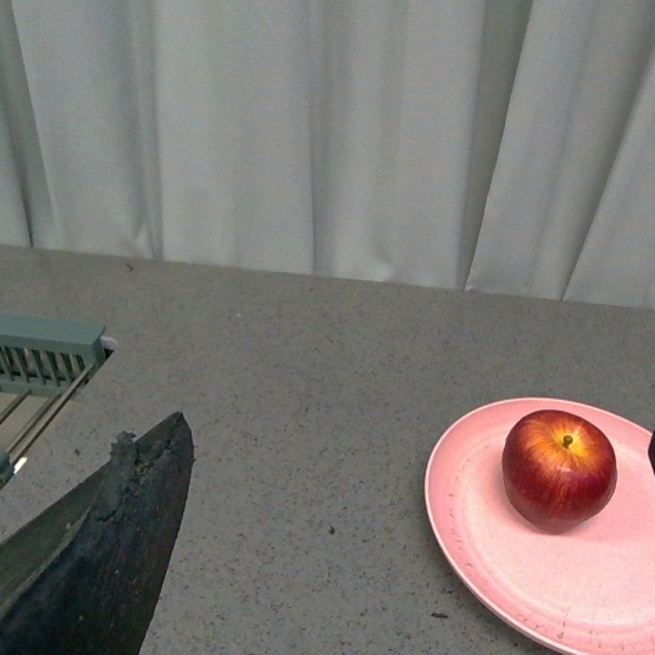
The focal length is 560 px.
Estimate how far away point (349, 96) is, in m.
0.61
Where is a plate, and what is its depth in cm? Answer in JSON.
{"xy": [596, 589], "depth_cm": 37.5}
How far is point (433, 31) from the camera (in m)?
0.56
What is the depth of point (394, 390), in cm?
54.9
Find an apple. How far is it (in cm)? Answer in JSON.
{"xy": [558, 460], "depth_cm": 37.7}
